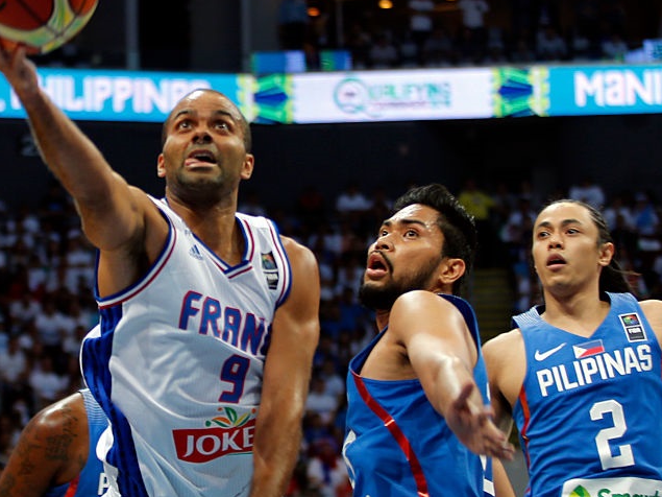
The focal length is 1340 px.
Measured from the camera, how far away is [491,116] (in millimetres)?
23134

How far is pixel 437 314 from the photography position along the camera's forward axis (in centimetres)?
412

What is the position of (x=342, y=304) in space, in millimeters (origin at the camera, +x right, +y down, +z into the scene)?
(163, 793, 19025)

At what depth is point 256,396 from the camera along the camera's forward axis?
13.9 ft

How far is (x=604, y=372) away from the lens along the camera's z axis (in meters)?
5.28

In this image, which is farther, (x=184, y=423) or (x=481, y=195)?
(x=481, y=195)

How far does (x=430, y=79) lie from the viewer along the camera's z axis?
2320 centimetres

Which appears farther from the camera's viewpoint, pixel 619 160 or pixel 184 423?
pixel 619 160

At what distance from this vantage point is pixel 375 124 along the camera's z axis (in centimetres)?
2653

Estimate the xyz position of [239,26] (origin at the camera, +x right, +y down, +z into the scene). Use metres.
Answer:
(-1.77, -4.27, 25.77)

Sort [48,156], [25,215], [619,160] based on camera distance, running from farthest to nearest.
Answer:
[619,160] > [25,215] > [48,156]

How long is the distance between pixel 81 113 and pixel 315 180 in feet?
18.0

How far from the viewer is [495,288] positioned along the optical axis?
21.2 m

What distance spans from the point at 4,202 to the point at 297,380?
2091 centimetres

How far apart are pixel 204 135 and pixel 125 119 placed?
18627 millimetres

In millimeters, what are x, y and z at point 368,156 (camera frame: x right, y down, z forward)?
(738, -1813, 26256)

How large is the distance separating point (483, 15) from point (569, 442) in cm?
2099

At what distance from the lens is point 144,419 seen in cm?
402

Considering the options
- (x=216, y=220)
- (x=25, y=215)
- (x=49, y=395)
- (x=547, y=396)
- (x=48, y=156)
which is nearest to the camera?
(x=48, y=156)

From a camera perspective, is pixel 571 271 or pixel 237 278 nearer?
pixel 237 278

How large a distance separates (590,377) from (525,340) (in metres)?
0.34

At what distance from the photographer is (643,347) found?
535 cm

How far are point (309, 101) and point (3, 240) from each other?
19.6 ft
